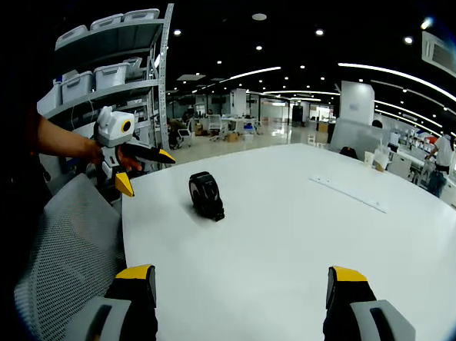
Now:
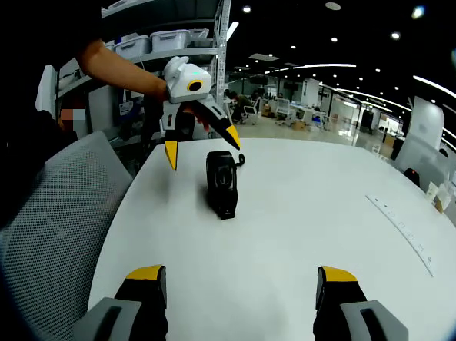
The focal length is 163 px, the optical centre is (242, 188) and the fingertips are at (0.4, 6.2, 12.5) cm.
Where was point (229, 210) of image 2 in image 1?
[220, 213]
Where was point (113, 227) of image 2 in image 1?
[129, 255]
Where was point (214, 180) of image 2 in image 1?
[203, 194]
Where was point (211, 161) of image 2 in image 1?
[197, 181]
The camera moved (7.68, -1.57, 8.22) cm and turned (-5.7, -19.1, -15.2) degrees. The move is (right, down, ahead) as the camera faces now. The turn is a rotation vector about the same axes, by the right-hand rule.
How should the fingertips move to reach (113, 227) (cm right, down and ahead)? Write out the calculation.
In image 1: (129, 255)
Lens distortion: too large to triangulate
Depth ≈ 20.1 cm
Right of the camera ≈ -21.2 cm
Down from the camera ≈ 6.5 cm
Offset = (right, down, depth) − fingertips = (-21.2, 6.5, 20.1) − (0.4, 6.2, 12.5) = (-21.6, 0.3, 7.6) cm
Between the fingers? no
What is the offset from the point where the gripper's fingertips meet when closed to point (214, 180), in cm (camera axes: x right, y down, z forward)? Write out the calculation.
In image 1: (203, 194)
Lens distortion: small
Corrected for the turn = (203, 194) rotated by (5.7, 19.1, 15.2) degrees = (259, 175)
Parallax in x = 259 − 214 = 45 px
Pixels from centre = 259 − 242 = 17 px
Depth = (focal length × move right − pixels from centre × move ahead) ÷ parallax = (163 × 7.68 − 17 × 8.22) ÷ 45 = (1251.84 − 139.74) ÷ 45 = 1112.1 ÷ 45 = 24.7 cm
Right of the camera = (x − centre x) × depth ÷ focal length = (214 − 242) × 24.7 ÷ 163 = -4.2 cm
Down from the camera = (y − centre y) × depth ÷ focal length = (180 − 188) × 24.7 ÷ 163 = -1.2 cm
Offset = (right, down, depth) − fingertips = (-4.2, -1.2, 24.7) − (0.4, 6.2, 12.5) = (-4.6, -7.4, 12.2) cm
Between the fingers? no
